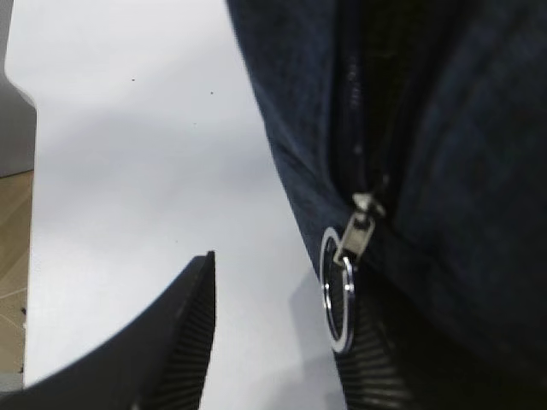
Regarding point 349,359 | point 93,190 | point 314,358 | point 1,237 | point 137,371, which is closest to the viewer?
point 137,371

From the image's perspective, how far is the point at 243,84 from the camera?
10.31 inches

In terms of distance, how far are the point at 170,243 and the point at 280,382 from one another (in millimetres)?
82

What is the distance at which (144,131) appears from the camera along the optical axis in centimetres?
24.8

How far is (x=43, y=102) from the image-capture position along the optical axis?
27.9 cm

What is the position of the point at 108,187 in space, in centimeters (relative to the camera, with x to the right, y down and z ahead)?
(-9.0, -0.1, 22.7)

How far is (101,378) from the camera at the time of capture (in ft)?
0.207

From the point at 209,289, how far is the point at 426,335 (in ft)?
0.177

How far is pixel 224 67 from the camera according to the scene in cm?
27.4

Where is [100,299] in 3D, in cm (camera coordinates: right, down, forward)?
(-7.8, 4.9, 18.8)

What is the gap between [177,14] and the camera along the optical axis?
320 millimetres

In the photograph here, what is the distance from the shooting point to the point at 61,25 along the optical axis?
334 millimetres

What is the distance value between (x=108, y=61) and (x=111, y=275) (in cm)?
17.0

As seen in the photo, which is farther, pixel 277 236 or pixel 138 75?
pixel 138 75

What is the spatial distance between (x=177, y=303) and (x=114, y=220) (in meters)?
0.140

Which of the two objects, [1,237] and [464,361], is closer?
[464,361]

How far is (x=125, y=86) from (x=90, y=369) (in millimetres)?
241

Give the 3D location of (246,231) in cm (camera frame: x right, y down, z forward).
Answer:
(-1.4, 2.0, 19.8)

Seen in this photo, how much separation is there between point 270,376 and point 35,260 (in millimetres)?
129

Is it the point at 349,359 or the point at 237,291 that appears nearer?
the point at 349,359

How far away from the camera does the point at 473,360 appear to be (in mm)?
68

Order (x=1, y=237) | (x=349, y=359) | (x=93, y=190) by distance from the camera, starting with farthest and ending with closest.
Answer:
1. (x=1, y=237)
2. (x=93, y=190)
3. (x=349, y=359)

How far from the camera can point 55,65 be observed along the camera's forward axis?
30.2 cm
